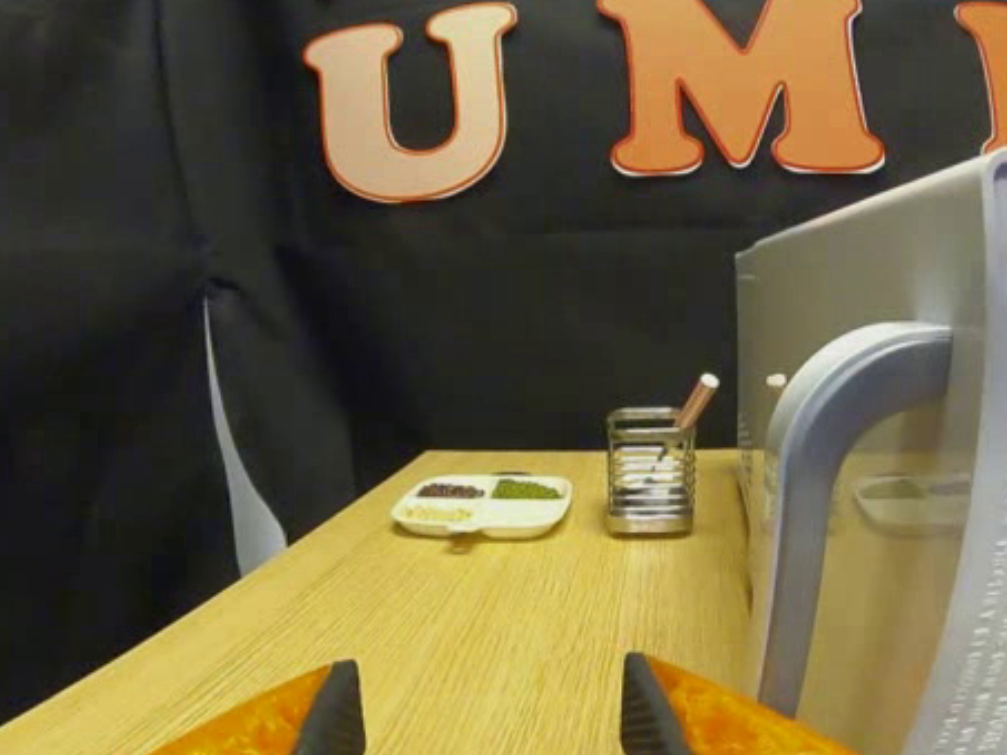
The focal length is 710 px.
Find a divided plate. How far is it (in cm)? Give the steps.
Position in the image: (484, 504)
Endpoints: (393, 506), (571, 506)
Size in the image = 571 - 393 = 178 px
Actual size ≈ 16.8 cm
Depth = focal length × actual size / size in the image = 710 × 16.8 / 178 = 67.0 cm
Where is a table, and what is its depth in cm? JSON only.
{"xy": [473, 671], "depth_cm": 37.3}
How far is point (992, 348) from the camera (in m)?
0.090
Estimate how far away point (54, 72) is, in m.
0.761
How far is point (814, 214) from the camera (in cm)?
85.1
